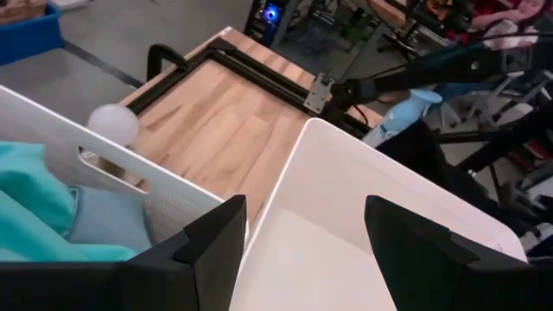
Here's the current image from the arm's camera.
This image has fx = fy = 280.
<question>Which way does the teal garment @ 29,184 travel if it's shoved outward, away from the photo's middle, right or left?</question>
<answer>Left</answer>
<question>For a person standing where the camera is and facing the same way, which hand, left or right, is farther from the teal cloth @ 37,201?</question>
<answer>Right</answer>
